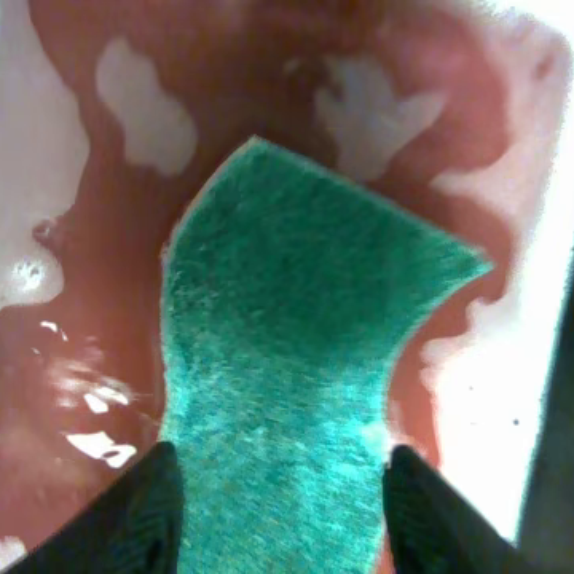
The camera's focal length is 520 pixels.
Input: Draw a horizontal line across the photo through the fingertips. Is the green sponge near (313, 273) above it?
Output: Yes.
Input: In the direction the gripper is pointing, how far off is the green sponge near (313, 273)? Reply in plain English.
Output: Measured along the approach axis, the fingertips are short of the green sponge near (313, 273) by 4.1 cm.
